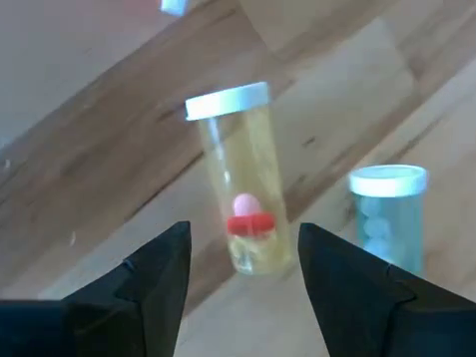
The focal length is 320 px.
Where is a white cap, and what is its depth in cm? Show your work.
Pixel: (244, 98)
Edges: (187, 110), (268, 92)
Span in the image = √((268 - 187)² + (110 - 92)²) = 83 px
True span ≈ 2.8 cm
Depth = focal length × true span / span in the image = 320 × 2.8 / 83 = 10.8 cm
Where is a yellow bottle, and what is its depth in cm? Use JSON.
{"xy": [230, 110], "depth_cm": 10.5}
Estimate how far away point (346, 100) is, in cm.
13.2
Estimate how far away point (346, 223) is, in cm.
14.0
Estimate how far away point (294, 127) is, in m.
0.128
